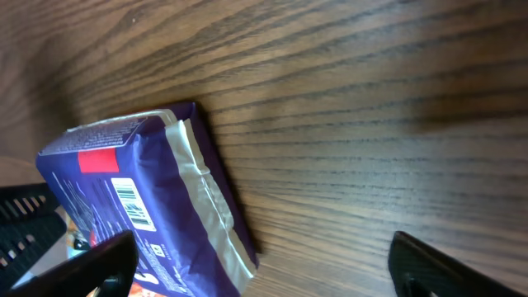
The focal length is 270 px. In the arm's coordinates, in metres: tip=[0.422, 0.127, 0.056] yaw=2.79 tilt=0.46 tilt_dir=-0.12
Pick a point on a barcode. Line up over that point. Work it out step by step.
Barcode: pixel (125, 188)
Where the gripper would land: (314, 157)
Gap right in the picture ≈ -0.088 m
Gap up in the picture ≈ -0.014 m
Picture right, in the arm's axes = (cos(yaw), sin(yaw)) = (cos(2.79), sin(2.79)) = (-0.939, 0.344)
Picture up, in the arm's axes = (-sin(yaw), cos(yaw)) = (-0.344, -0.939)
Move = gap right × picture right + gap up × picture up = -0.088 × (-0.939, 0.344) + (-0.014) × (-0.344, -0.939) = (0.087, -0.017) m
New position = tip + move = (0.422, 0.127) + (0.087, -0.017) = (0.509, 0.110) m
Distance to move = √(0.087² + (-0.017)²) = 0.089 m
Already lined up (within 0.02 m)? 0.089 ≥ 0.02, so no
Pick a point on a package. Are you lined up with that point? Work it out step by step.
Package: pixel (129, 167)
Where the gripper would land: (314, 157)
Gap right in the picture ≈ -0.082 m
Gap up in the picture ≈ 0.001 m
Picture right, in the arm's axes = (cos(yaw), sin(yaw)) = (cos(2.79), sin(2.79)) = (-0.939, 0.344)
Picture up, in the arm's axes = (-sin(yaw), cos(yaw)) = (-0.344, -0.939)
Move = gap right × picture right + gap up × picture up = -0.082 × (-0.939, 0.344) + 0.001 × (-0.344, -0.939) = (0.077, -0.029) m
New position = tip + move = (0.422, 0.127) + (0.077, -0.029) = (0.499, 0.098) m
Distance to move = √(0.077² + (-0.029)²) = 0.082 m
Lined up (within 0.02 m)? 0.082 ≥ 0.02, so no
